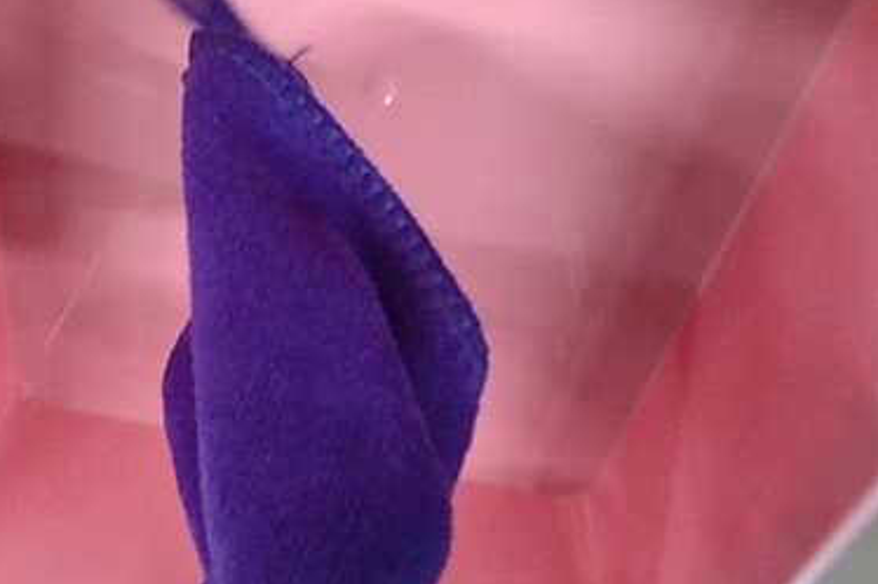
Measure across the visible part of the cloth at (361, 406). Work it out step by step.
Physical size: about 5.5 cm
Endpoints: (167, 435), (480, 389)
Size in pixels = sqrt((480 - 167)^2 + (435 - 389)^2) = 316 px
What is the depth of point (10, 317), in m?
0.311
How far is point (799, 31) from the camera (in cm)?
22.6
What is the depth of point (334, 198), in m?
0.152
